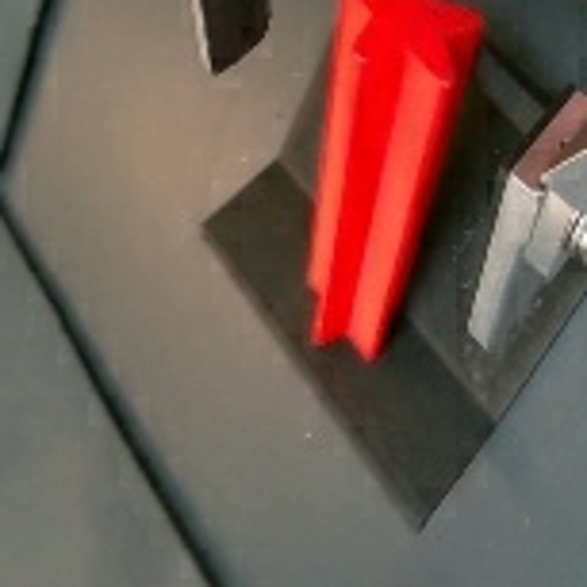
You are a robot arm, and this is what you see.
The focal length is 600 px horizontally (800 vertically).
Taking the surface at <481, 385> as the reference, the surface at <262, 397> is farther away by 67 millimetres.
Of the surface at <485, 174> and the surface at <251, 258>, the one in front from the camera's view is the surface at <485, 174>.
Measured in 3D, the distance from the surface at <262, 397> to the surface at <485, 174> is 129 millimetres.
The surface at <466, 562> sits 228 millimetres from the camera.
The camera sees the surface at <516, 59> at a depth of 201 millimetres.
